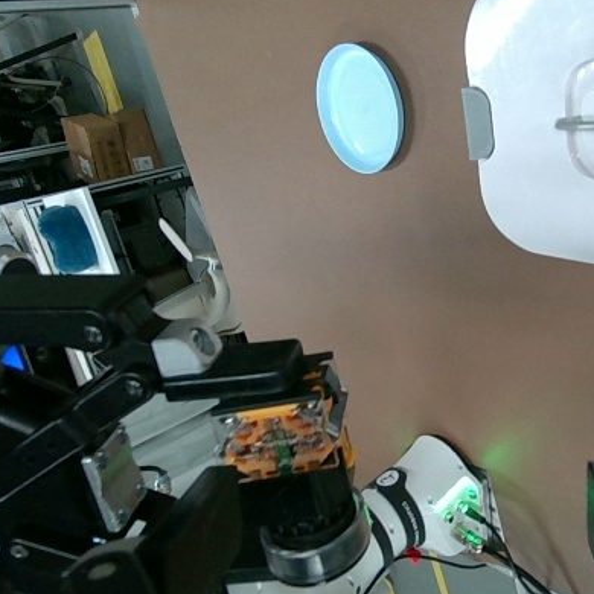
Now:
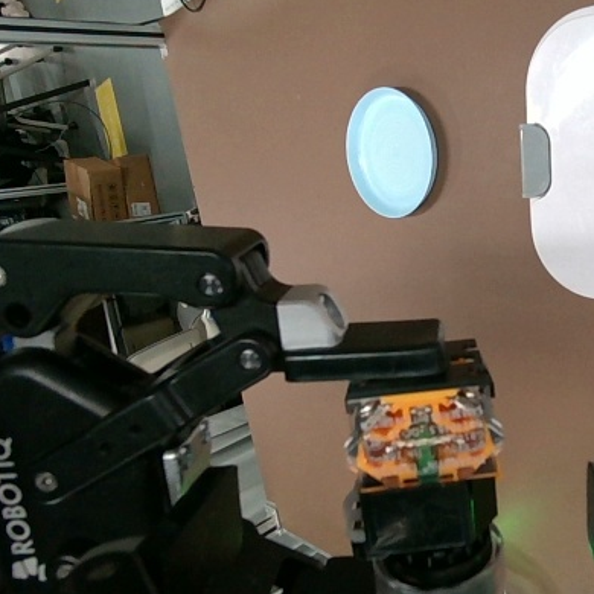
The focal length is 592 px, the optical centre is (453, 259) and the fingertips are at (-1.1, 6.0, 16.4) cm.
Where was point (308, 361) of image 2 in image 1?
[181, 386]
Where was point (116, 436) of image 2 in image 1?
[37, 451]
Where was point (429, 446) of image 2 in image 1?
[281, 449]
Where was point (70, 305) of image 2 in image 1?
out of view
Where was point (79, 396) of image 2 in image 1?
[8, 419]
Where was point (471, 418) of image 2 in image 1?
[311, 424]
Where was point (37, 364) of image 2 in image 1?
out of view
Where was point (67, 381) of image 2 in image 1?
out of view
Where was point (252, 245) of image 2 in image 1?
[132, 293]
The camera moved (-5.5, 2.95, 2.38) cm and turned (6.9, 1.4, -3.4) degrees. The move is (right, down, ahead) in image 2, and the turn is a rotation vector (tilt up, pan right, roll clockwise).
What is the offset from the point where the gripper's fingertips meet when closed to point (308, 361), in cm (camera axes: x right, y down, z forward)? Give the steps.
In image 1: (181, 386)
Lens distortion: small
Without the rotation = (181, 386) rotated by (-6.9, -1.4, 3.4) degrees = (144, 447)
Shift in x = 144 − 308 = -164 px
Pixels from centre = 144 − 453 = -309 px
Depth = (focal length × move right − pixels from centre × move ahead) / shift = (592 × (-5.5) − (-309) × 2.38) / (-164) = (-3256 − (-735.42)) / (-164) = -2520.58 / (-164) = 15.4 cm
Right of the camera = (x − centre x) × depth / focal length = (308 − 453) × 15.4 / 592 = -3.8 cm
Down from the camera = (y − centre y) × depth / focal length = (361 − 259) × 15.4 / 592 = 2.7 cm
From the fingertips = (right, down, depth) − fingertips = (-3.8, 2.7, 15.4) − (-1.1, 6.0, 16.4) = (-2.7, -3.3, -1.0) cm
Between the fingers? no
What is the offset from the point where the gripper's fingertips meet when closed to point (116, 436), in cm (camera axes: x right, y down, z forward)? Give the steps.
In image 1: (37, 451)
Lens distortion: small
Without the rotation = (37, 451) rotated by (-6.9, -1.4, 3.4) degrees = (-19, 510)
Shift in x = -19 − 116 = -135 px
Pixels from centre = -19 − 453 = -472 px
Depth = (focal length × move right − pixels from centre × move ahead) / shift = (592 × (-5.5) − (-472) × 2.38) / (-135) = (-3256 − (-1123.36)) / (-135) = -2132.64 / (-135) = 15.8 cm
Right of the camera ≈ -9.1 cm
Down from the camera ≈ 4.8 cm
From the fingertips = (right, down, depth) − fingertips = (-9.1, 4.8, 15.8) − (-1.1, 6.0, 16.4) = (-8.0, -1.2, -0.6) cm
Between the fingers? no
